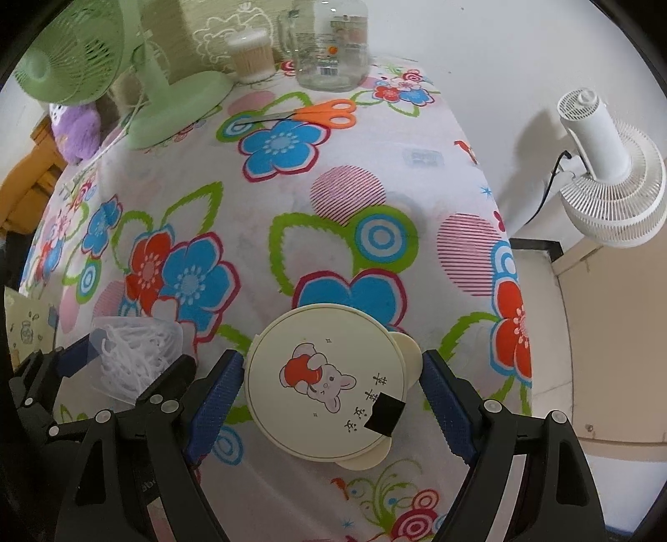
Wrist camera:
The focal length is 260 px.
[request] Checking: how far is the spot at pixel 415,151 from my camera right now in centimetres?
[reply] 19.1 centimeters.
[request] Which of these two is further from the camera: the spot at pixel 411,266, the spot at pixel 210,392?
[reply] The spot at pixel 411,266.
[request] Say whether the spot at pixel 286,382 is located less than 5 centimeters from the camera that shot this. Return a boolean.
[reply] False
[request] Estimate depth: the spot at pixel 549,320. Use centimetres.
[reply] 83.1 centimeters.
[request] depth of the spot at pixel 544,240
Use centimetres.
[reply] 86.8 centimeters.
